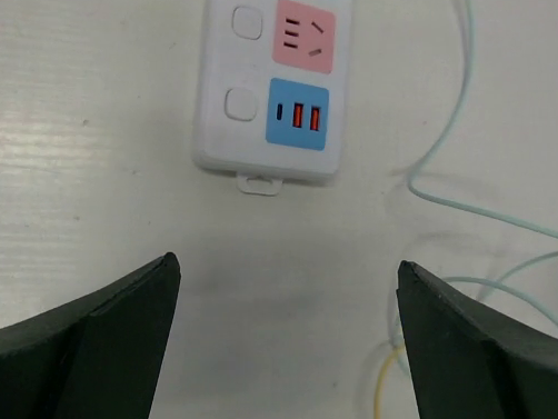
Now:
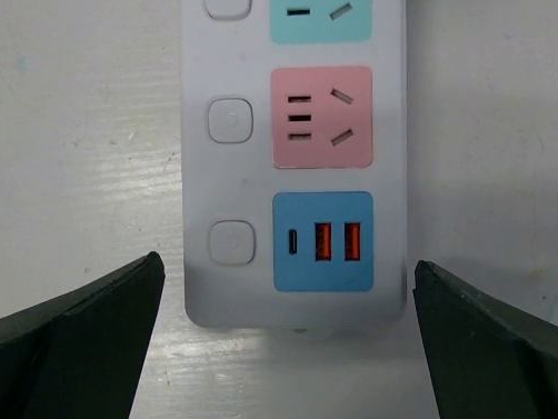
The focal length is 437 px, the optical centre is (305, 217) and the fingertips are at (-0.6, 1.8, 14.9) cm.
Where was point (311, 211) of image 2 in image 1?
[293, 94]
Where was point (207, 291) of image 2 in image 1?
[220, 134]
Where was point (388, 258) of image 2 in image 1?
[334, 132]
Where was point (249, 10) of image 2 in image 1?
out of view
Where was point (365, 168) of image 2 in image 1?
[326, 74]
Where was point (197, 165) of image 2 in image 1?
[222, 46]
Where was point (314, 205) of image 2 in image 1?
[295, 90]
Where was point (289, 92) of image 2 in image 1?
[287, 16]
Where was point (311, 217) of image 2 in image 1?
[293, 98]
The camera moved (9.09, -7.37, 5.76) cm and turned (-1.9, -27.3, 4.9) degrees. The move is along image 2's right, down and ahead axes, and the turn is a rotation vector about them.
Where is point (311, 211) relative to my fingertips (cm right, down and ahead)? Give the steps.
In image 1: (293, 94)
Lens distortion: small
Corrected for the turn = (293, 94) rotated by (1.9, 27.3, -4.9) degrees = (503, 56)
Parallax in x = 503 − 311 = 192 px
Pixels from centre = 503 − 305 = 198 px
Depth = (focal length × move right − pixels from centre × move ahead) / parallax = (437 × 9.09 − 198 × 5.76) / 192 = (3972.33 − 1140.48) / 192 = 2831.85 / 192 = 14.7 cm
Right of the camera = (x − centre x) × depth / focal length = (311 − 305) × 14.7 / 437 = 0.2 cm
Down from the camera = (y − centre y) × depth / focal length = (211 − 217) × 14.7 / 437 = -0.2 cm
From the fingertips = (right, down, depth) − fingertips = (0.2, -0.2, 14.7) − (-0.6, 1.8, 14.9) = (0.8, -2.0, -0.2) cm
Between the fingers? maybe
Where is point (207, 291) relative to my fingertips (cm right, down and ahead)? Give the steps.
In image 1: (220, 134)
Lens distortion: small
Corrected for the turn = (220, 134) rotated by (1.9, 27.3, -4.9) degrees = (425, 115)
Parallax in x = 425 − 207 = 218 px
Pixels from centre = 425 − 305 = 120 px
Depth = (focal length × move right − pixels from centre × move ahead) / parallax = (437 × 9.09 − 120 × 5.76) / 218 = (3972.33 − 691.2) / 218 = 3281.13 / 218 = 15.1 cm
Right of the camera = (x − centre x) × depth / focal length = (207 − 305) × 15.1 / 437 = -3.4 cm
Down from the camera = (y − centre y) × depth / focal length = (291 − 217) × 15.1 / 437 = 2.6 cm
From the fingertips = (right, down, depth) − fingertips = (-3.4, 2.6, 15.1) − (-0.6, 1.8, 14.9) = (-2.8, 0.8, 0.2) cm
Between the fingers? maybe
